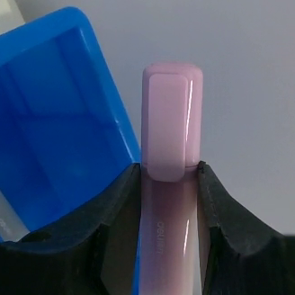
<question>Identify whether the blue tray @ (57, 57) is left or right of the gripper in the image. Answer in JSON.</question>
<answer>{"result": "left"}</answer>
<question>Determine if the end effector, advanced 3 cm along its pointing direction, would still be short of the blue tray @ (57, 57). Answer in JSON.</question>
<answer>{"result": true}</answer>
